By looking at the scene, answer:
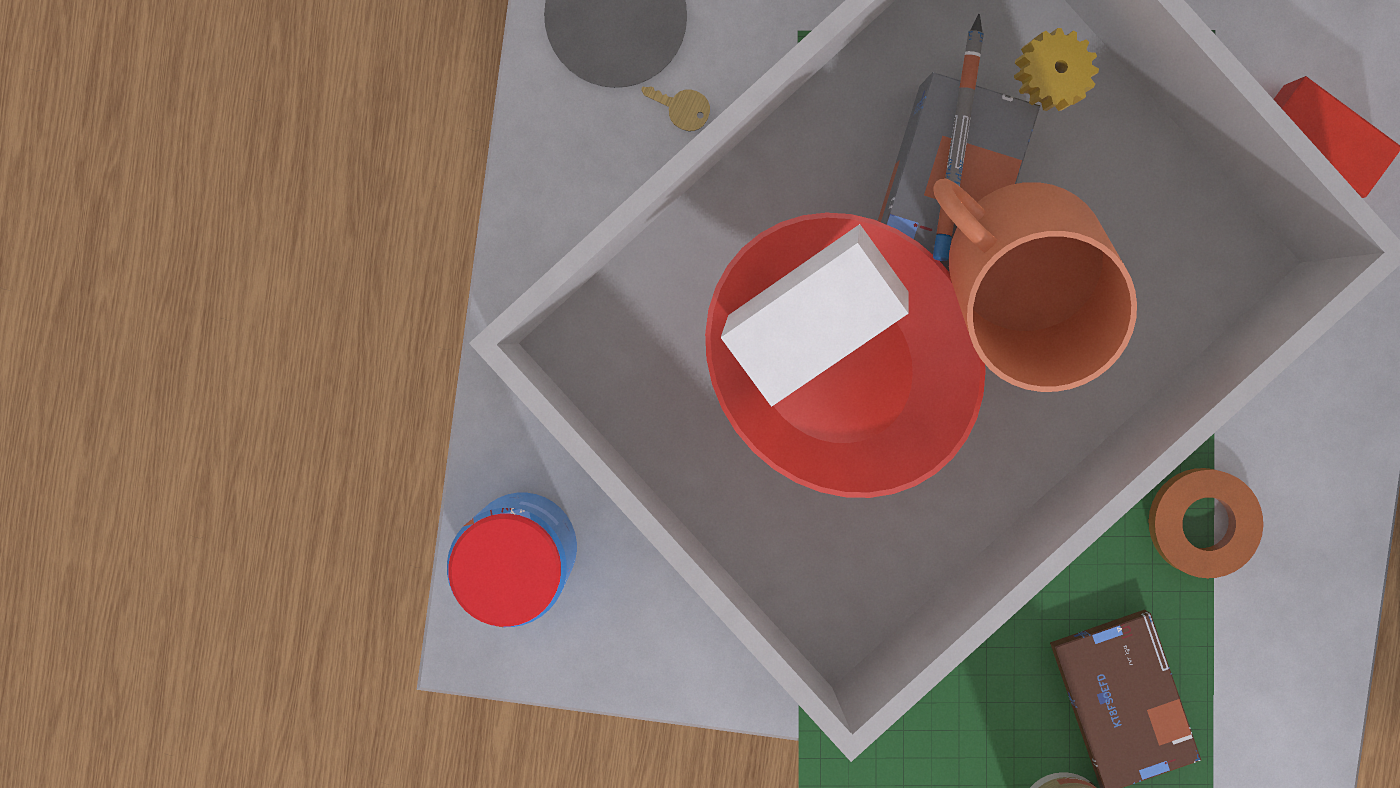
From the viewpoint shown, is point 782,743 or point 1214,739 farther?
point 782,743

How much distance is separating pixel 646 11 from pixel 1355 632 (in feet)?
1.860

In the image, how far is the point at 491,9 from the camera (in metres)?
2.015

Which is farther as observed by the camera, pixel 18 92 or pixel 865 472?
pixel 18 92

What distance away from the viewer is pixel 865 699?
4.238 feet

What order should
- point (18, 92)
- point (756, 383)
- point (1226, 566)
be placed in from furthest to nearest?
point (18, 92) > point (1226, 566) > point (756, 383)

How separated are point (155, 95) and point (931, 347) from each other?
949 millimetres

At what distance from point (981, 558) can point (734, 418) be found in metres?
0.215

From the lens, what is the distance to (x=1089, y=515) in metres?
1.245

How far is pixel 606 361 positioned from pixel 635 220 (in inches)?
6.58

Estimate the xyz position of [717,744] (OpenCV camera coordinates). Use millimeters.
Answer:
(15, 305, 2032)

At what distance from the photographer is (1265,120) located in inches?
48.49

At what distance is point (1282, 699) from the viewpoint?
141.0 centimetres

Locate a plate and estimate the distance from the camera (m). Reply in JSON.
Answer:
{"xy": [868, 394], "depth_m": 1.303}

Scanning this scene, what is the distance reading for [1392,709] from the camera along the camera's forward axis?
2.036 meters

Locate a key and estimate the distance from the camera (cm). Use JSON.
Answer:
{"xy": [683, 107], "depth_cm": 139.4}

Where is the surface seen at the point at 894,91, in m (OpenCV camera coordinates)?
(0.116, -0.181, 1.396)

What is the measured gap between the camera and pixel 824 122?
1396 mm

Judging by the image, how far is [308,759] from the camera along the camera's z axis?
2.030 m
